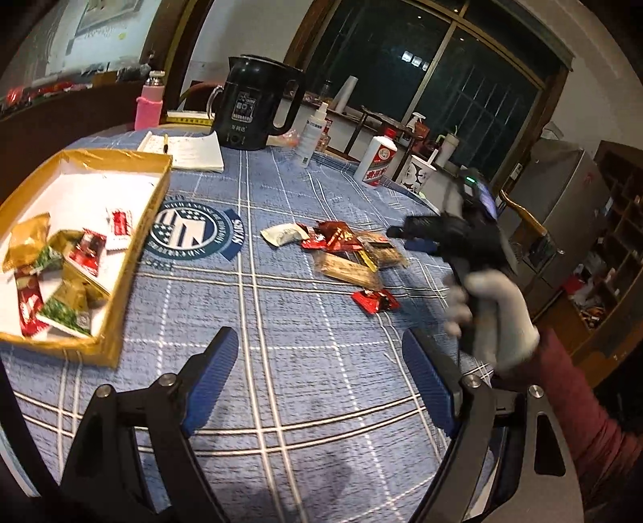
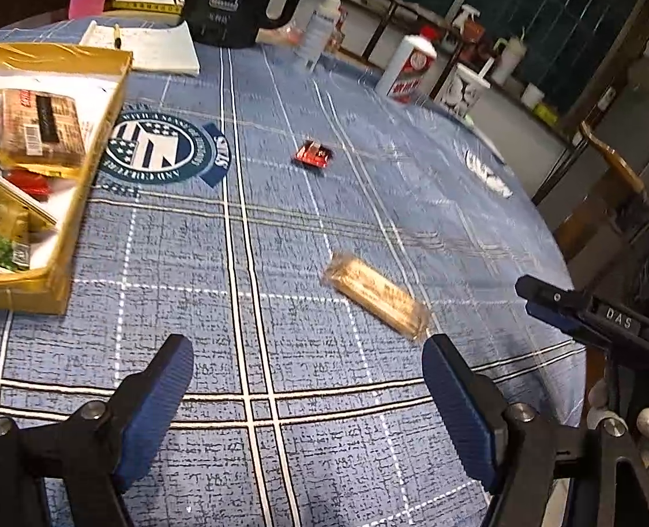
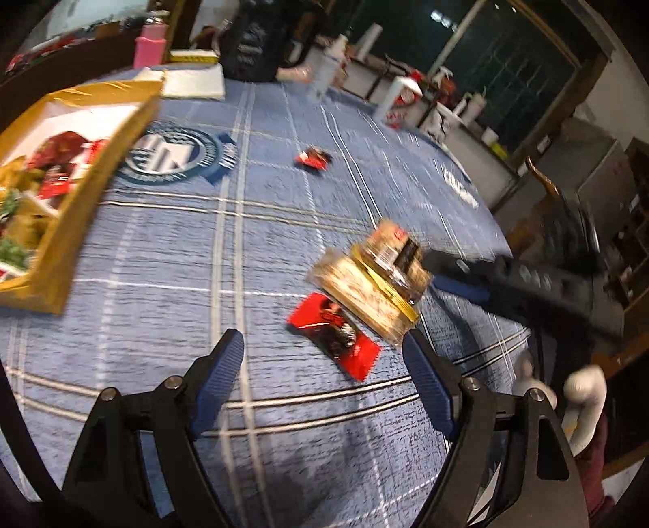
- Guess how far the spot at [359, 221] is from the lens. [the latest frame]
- About 25.1 cm
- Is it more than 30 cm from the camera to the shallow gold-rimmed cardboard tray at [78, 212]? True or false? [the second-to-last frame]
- False
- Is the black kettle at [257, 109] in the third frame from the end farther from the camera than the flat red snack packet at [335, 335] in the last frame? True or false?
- True
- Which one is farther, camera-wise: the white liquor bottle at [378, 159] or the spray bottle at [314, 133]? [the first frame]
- The white liquor bottle
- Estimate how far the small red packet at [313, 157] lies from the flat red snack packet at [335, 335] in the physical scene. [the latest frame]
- About 20.5 cm
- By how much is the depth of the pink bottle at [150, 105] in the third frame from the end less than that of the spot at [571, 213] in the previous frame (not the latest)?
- 54.8 cm
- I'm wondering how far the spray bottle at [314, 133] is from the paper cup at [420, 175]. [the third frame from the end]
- About 36.7 cm
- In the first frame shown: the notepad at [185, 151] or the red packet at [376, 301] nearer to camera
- The red packet
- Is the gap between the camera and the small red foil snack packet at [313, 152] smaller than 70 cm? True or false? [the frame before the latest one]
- True
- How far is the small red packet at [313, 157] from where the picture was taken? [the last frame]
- About 26.7 cm
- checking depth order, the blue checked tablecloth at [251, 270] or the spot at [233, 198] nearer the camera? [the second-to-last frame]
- The blue checked tablecloth at [251, 270]
